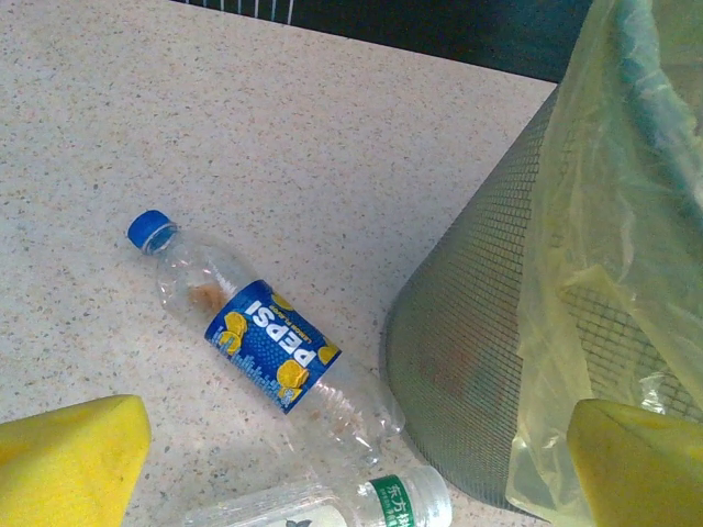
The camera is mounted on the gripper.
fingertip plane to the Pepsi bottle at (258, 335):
15.4 cm
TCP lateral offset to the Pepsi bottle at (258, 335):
6.4 cm to the left
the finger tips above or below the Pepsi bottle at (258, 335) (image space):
below
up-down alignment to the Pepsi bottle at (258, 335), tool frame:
9.3 cm down
